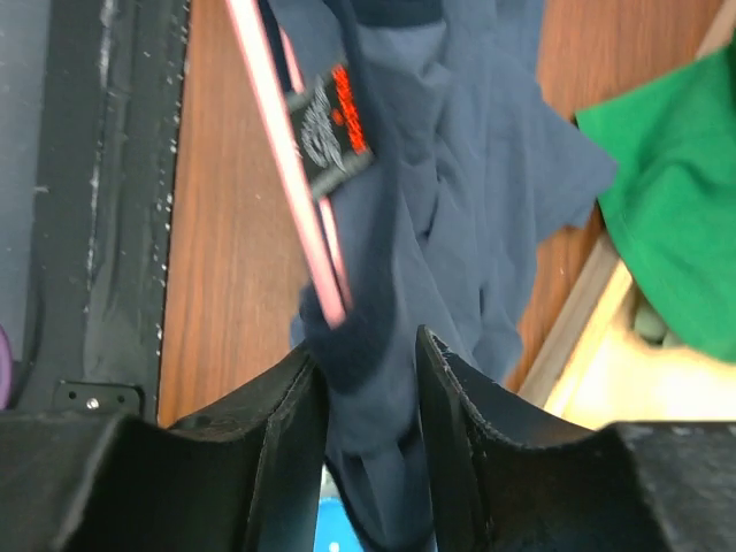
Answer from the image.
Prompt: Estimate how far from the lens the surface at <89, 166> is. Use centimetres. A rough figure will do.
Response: 37 cm, roughly.

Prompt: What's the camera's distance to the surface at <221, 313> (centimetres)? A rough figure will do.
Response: I'd estimate 38 cm.

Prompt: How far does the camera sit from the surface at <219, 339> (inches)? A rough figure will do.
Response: About 15 in.

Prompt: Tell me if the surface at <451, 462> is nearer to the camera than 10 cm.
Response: Yes

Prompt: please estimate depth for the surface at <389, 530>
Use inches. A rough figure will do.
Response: It's about 6 in away.

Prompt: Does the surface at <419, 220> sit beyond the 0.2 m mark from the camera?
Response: Yes

